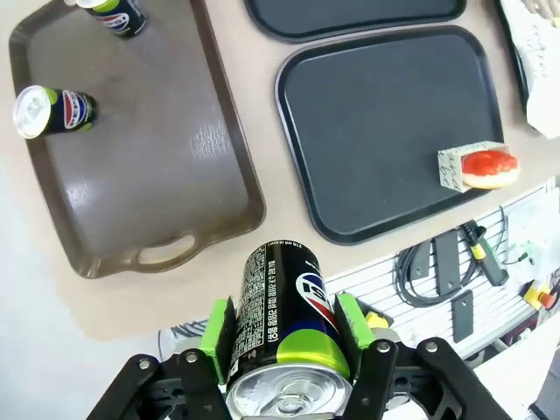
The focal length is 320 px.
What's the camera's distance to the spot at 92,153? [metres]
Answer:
0.351 metres
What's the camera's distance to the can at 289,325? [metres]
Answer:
0.113 metres
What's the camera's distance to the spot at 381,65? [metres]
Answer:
0.371 metres
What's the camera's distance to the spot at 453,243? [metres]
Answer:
0.637 metres
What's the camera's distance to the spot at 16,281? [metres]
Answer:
0.388 metres
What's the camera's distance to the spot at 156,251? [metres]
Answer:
0.400 metres
